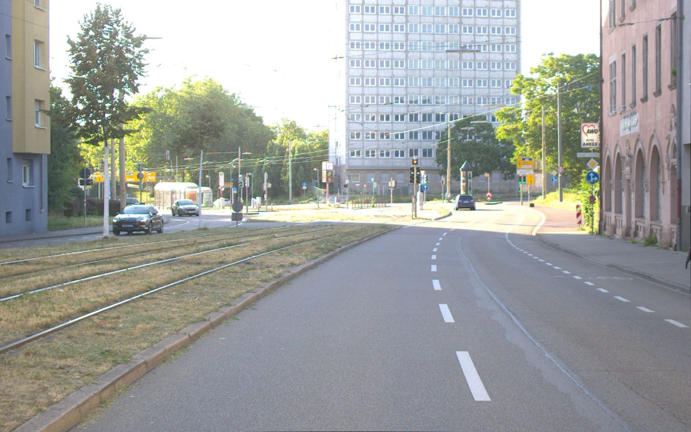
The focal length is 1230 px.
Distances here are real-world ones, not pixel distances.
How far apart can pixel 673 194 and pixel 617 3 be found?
17975 mm

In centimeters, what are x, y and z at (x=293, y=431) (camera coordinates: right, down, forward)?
(-33, 144, 812)

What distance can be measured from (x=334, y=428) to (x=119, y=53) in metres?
36.1

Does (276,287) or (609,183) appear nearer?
(276,287)

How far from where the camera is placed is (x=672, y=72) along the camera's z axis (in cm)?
3980

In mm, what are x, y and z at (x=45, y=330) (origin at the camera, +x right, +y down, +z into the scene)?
(-3028, 1201, 12546)

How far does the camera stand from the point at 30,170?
5709cm

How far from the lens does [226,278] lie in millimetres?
21042

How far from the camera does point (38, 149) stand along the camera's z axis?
56.5m

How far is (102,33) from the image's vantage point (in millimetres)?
43422

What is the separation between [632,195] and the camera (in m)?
51.1

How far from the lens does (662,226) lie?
4132 centimetres

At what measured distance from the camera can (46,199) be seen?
2331 inches

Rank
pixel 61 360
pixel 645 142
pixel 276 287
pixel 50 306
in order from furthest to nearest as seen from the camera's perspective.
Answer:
1. pixel 645 142
2. pixel 276 287
3. pixel 50 306
4. pixel 61 360

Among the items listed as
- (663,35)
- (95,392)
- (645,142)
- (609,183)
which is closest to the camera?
(95,392)

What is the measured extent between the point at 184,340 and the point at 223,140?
45841 mm

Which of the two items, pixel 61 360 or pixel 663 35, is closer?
pixel 61 360

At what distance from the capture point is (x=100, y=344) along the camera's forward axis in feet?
37.5

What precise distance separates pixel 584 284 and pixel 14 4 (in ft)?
126

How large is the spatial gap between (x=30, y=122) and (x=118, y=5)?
14855mm

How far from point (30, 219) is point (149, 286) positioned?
133 feet

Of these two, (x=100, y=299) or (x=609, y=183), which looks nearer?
(x=100, y=299)

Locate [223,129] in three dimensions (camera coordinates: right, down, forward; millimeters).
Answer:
(-5512, -3755, 56816)
